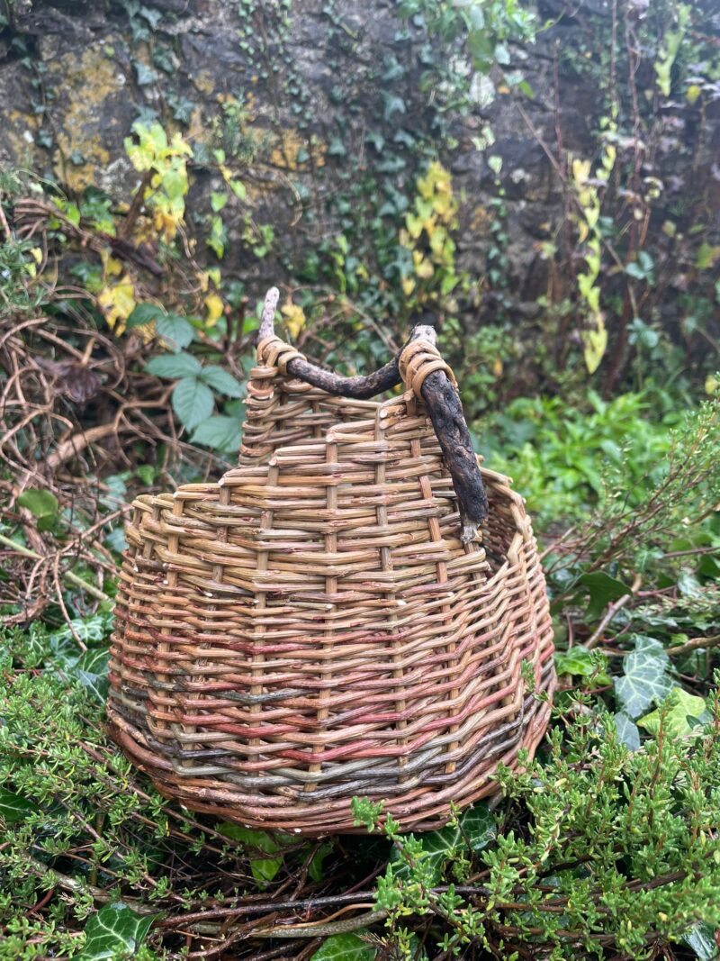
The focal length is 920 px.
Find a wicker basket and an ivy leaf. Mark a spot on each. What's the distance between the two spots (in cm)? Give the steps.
Wicker basket: at (328, 621), depth ≈ 59.6 cm
Ivy leaf: at (451, 842), depth ≈ 63.2 cm
Difference across the image ≈ 17.8 cm
Depth difference = 63.2 − 59.6 = 3.6 cm
Straight-line distance = √(difference across the image² + depth difference²) = √(17.8² + 3.6²) = 18.2 cm
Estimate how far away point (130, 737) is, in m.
0.642
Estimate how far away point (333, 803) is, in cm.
58.6
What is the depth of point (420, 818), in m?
0.601
